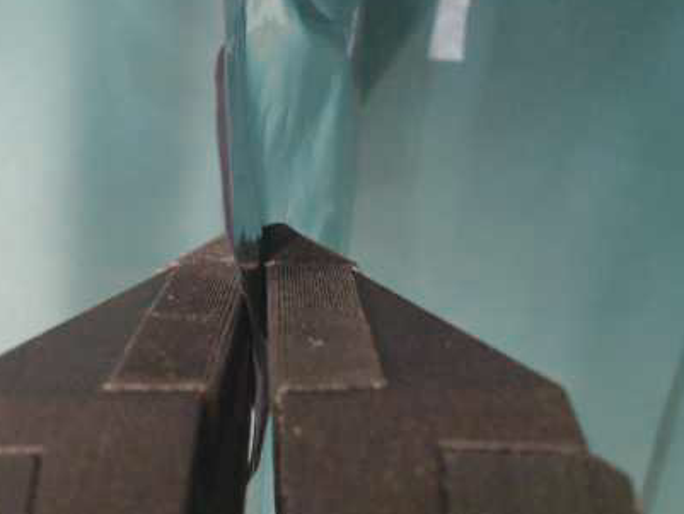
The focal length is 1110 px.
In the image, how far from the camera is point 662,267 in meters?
0.339

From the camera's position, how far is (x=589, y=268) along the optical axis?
338mm

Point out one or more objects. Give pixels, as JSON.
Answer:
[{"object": "bag", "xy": [289, 79]}]

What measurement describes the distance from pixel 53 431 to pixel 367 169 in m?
0.243

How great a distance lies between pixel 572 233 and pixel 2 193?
0.167 m

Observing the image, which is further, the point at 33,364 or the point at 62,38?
the point at 62,38

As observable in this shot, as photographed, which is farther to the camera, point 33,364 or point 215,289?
point 215,289

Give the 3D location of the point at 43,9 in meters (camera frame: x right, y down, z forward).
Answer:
(-0.080, -0.066, 0.290)

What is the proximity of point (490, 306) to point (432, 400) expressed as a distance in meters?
0.258

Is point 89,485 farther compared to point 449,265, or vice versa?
point 449,265

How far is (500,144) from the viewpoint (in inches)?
12.49

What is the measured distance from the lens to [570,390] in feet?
1.173

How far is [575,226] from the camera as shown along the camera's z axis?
33.1 centimetres

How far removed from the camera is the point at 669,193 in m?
0.328

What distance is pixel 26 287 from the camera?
0.328 m

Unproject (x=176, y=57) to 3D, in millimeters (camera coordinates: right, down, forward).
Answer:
(-45, -54, 299)

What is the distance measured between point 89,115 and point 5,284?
61 mm

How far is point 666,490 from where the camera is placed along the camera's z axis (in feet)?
1.243
